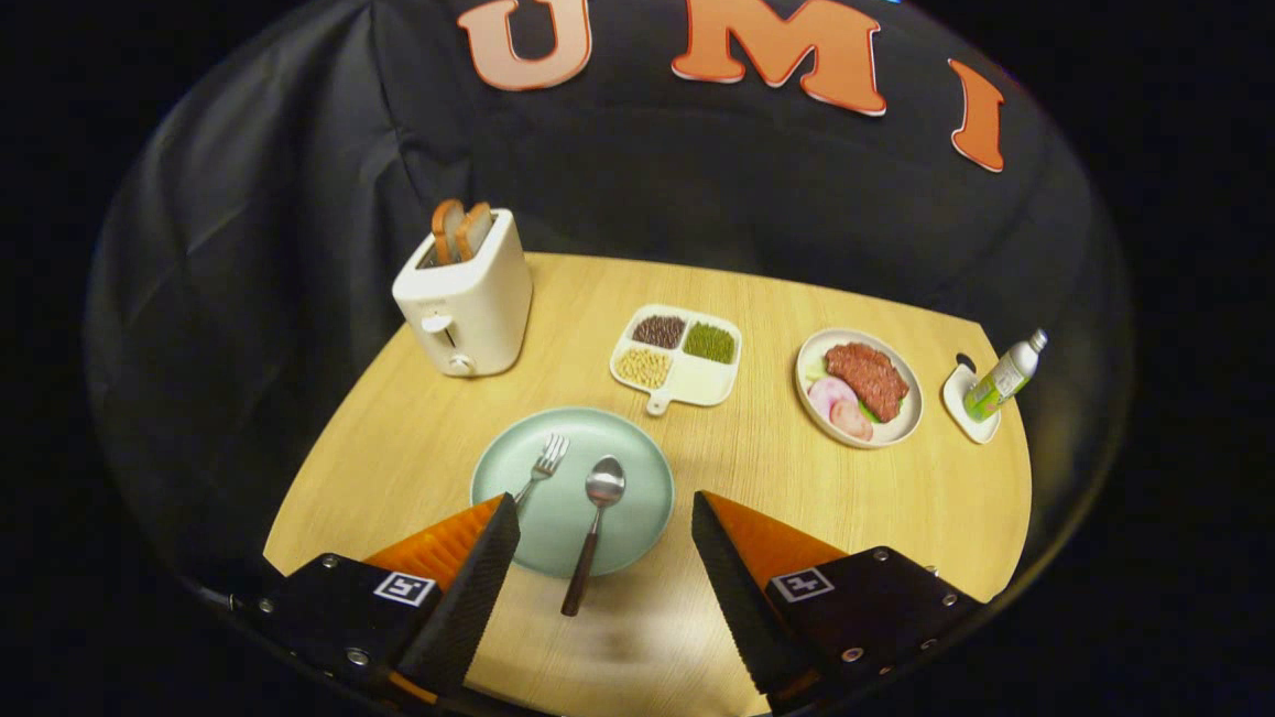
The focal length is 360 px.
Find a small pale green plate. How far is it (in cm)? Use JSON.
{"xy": [555, 515], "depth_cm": 32.5}
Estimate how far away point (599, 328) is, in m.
0.531
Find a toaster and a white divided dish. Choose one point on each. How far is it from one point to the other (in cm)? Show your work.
Toaster: at (461, 301), depth ≈ 35.3 cm
White divided dish: at (697, 378), depth ≈ 43.5 cm
Difference in the image plane ≈ 28.1 cm
Depth difference = 43.5 − 35.3 = 8.2 cm
Straight-line distance = √(difference in the image plane² + depth difference²) = √(28.1² + 8.2²) = 29.3 cm
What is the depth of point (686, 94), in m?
0.423
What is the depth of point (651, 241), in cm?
70.8
